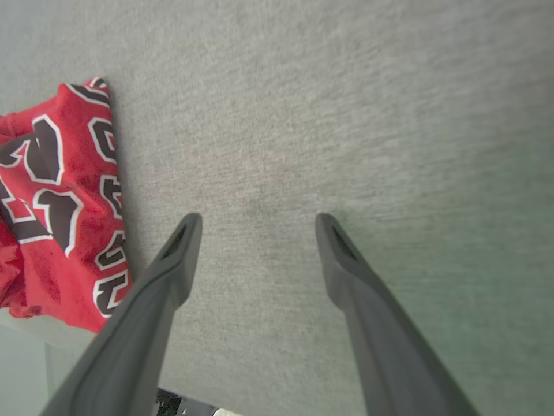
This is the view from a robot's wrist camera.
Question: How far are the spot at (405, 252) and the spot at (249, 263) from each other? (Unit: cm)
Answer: 6.6 centimeters

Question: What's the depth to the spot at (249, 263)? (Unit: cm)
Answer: 13.1 centimeters

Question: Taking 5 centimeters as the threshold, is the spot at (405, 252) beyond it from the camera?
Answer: yes

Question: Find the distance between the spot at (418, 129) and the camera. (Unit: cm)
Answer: 9.7 centimeters

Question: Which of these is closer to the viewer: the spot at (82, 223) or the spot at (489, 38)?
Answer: the spot at (489, 38)

